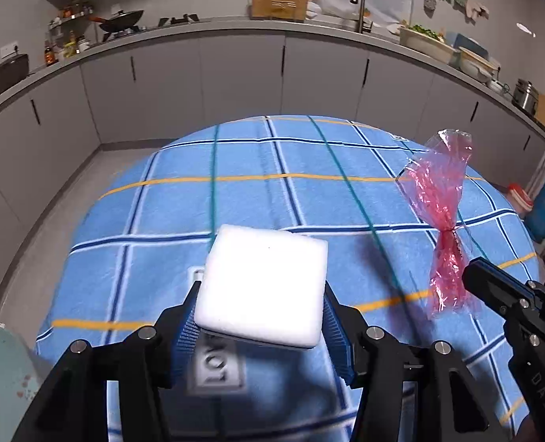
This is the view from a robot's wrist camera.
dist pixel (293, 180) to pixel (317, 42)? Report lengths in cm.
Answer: 109.8
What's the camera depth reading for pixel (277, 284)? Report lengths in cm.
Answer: 10.4
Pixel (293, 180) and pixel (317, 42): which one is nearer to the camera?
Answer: pixel (293, 180)
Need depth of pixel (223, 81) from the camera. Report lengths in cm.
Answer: 112.2
